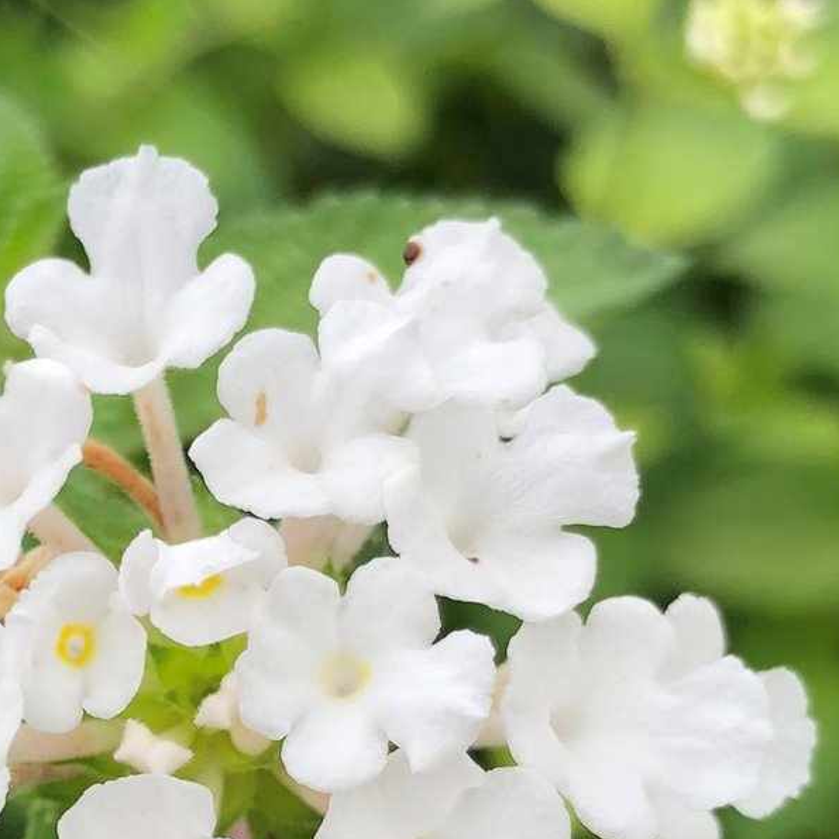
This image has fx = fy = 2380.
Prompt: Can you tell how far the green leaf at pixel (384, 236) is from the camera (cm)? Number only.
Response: 9.0

